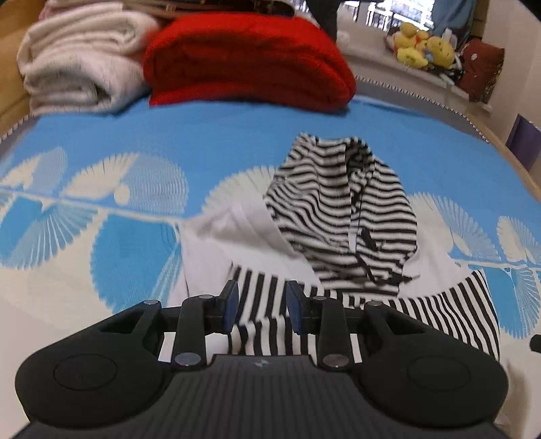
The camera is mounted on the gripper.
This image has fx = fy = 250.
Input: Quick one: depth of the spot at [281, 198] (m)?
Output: 0.332 m
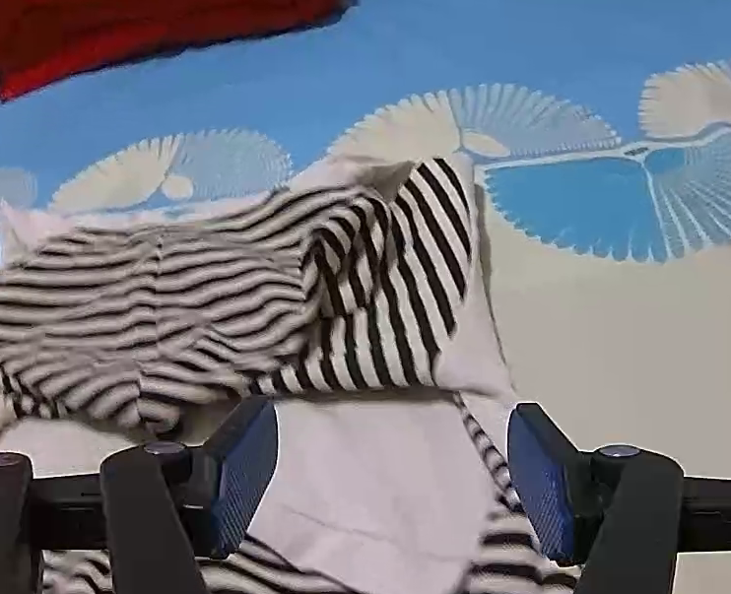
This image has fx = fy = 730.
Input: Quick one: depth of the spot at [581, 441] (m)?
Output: 0.391 m
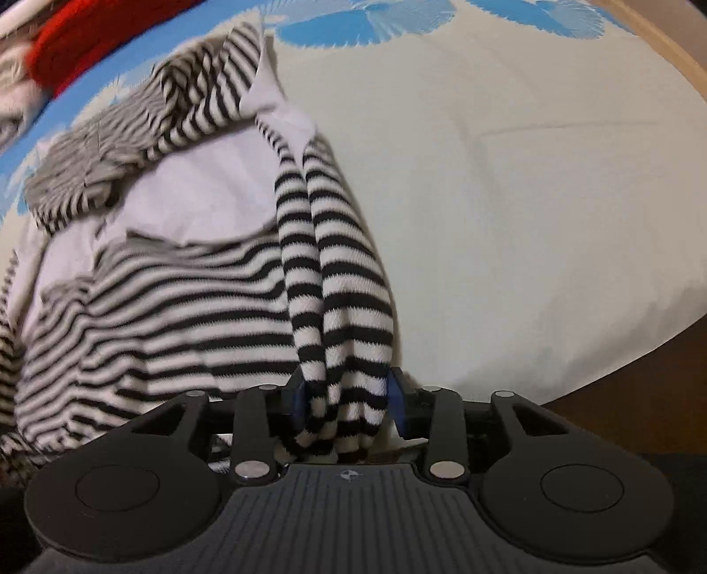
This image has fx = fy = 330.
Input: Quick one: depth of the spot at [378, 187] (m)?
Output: 0.223 m
